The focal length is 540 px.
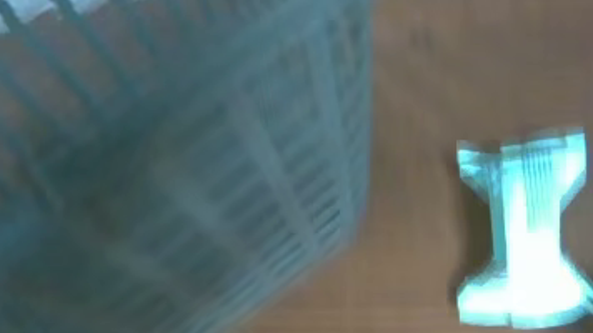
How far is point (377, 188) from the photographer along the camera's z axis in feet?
1.42

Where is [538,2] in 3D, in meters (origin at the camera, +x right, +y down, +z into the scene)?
(0.203, -0.137, 0.482)

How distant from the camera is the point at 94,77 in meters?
0.49

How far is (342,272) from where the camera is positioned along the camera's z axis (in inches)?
15.92

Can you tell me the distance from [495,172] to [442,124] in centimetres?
8.4

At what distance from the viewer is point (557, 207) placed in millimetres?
366

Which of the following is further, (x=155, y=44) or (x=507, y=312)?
(x=155, y=44)

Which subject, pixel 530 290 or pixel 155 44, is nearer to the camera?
pixel 530 290

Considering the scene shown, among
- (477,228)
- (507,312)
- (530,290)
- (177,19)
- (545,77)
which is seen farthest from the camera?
(177,19)

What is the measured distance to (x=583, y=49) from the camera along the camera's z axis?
0.45 m

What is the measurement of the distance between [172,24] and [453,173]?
27.5 centimetres

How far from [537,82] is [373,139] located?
13.3 centimetres

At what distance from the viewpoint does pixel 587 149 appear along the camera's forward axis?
410 mm

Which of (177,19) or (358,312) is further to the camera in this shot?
(177,19)

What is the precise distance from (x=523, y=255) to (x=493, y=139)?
12.1 cm

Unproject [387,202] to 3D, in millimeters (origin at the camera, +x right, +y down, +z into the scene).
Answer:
(69, 28, 424)

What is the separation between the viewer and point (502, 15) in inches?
19.07

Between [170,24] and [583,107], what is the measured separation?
1.132 feet

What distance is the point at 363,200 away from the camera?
16.91 inches

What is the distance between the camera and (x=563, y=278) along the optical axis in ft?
1.09

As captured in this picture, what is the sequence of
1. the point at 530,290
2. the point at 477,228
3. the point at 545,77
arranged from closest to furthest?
the point at 530,290, the point at 477,228, the point at 545,77

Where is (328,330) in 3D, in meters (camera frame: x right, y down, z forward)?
(0.023, 0.119, 0.385)

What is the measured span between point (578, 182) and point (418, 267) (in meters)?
0.13
